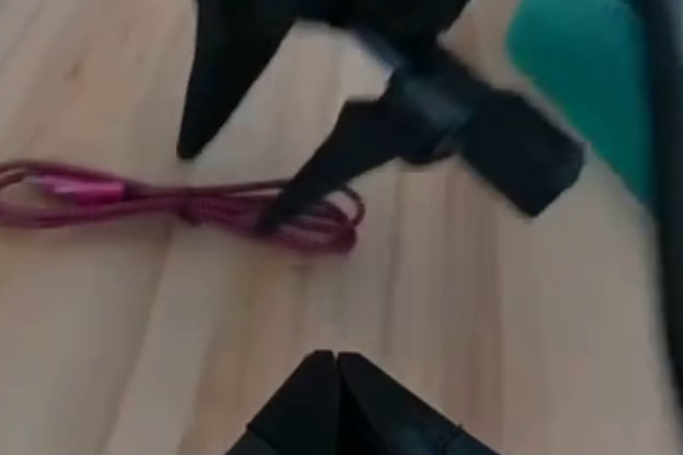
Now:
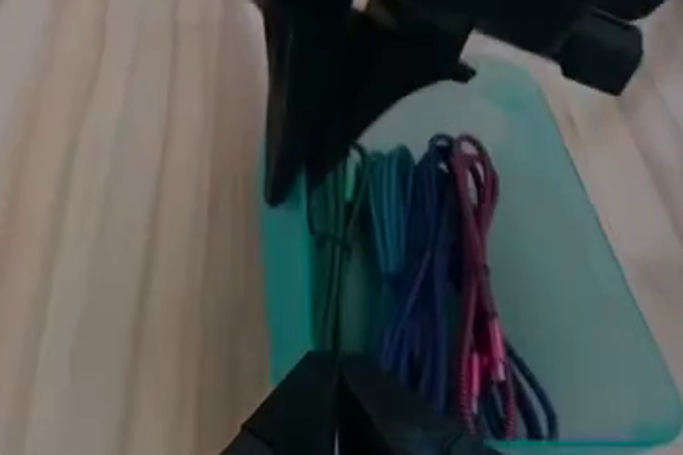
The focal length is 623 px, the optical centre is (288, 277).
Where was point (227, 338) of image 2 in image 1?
[469, 316]
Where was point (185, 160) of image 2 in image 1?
hidden
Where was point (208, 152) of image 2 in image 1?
hidden
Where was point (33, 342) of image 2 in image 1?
[304, 291]
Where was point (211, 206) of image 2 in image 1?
[451, 193]
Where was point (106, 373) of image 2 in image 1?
[366, 329]
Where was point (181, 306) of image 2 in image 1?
[428, 280]
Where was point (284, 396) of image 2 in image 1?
on the gripper
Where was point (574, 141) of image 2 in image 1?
out of view
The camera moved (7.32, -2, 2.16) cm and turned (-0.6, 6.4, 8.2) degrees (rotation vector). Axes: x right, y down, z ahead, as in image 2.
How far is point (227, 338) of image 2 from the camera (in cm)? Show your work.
Same point in image 1: (469, 316)
Lens distortion: small
Corrected for the turn = (469, 316) rotated by (0.6, -6.4, -8.2) degrees = (399, 288)
Shift in x = 399 - 227 = 172 px
Pixels from centre = 399 - 288 = 111 px
Depth = (focal length · move right - pixels from centre · move ahead) / shift = (623 · 7.32 - 111 · 2.16) / 172 = (4560.36 - 239.76) / 172 = 4320.6 / 172 = 25.1 cm
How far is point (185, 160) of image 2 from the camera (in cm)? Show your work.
Same point in image 1: hidden, so can't triangulate
Depth ≈ 29.8 cm
